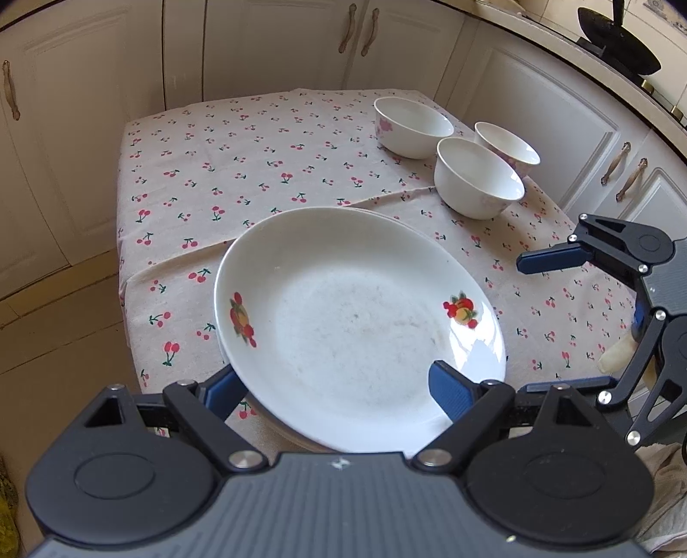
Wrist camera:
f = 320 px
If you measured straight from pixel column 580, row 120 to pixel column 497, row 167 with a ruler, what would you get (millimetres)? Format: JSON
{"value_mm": 541}

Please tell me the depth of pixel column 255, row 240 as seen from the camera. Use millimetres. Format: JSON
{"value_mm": 186}

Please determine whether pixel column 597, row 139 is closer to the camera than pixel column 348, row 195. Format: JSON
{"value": false}

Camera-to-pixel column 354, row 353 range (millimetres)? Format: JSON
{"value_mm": 186}

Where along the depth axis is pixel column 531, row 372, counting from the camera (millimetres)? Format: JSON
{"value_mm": 230}

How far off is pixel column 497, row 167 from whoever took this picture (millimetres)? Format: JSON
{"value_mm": 341}

